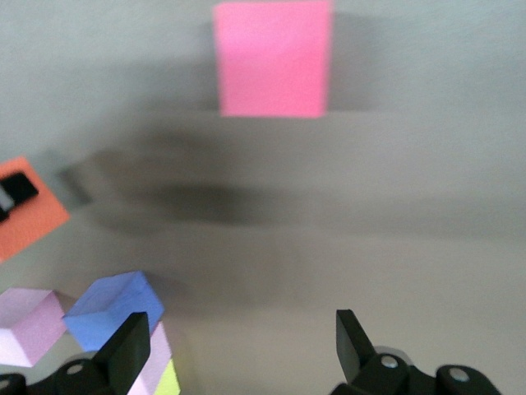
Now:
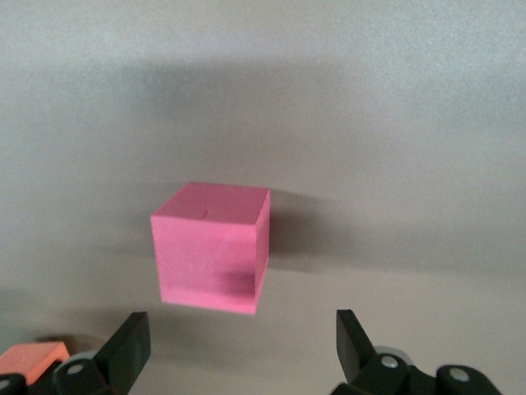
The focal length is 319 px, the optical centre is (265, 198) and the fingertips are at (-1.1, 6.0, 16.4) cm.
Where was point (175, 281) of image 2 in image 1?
[241, 85]
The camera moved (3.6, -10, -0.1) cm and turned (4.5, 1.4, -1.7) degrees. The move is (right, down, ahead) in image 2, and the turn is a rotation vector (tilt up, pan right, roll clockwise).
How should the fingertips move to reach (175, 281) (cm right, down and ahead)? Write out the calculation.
In image 1: (241, 85)
Lens distortion: small
Without the rotation = (241, 85) rotated by (-4.5, -1.4, 1.7) degrees = (237, 112)
Disparity in y = 112 - 281 = -169 px
Pixels from centre = 112 - 198 = -86 px
Depth = (focal length * move down - pixels from centre * move ahead) / disparity = (319 * (-10) - (-86) * (-0.1)) / (-169) = (-3190 - 8.6) / (-169) = -3198.6 / (-169) = 18.9 cm
Right of the camera = (x - centre x) * depth / focal length = (175 - 265) * 18.9 / 319 = -5.3 cm
Down from the camera = (y - centre y) * depth / focal length = (281 - 198) * 18.9 / 319 = 4.9 cm
Offset = (right, down, depth) - fingertips = (-5.3, 4.9, 18.9) - (-1.1, 6.0, 16.4) = (-4.2, -1.1, 2.5) cm
Between the fingers? no
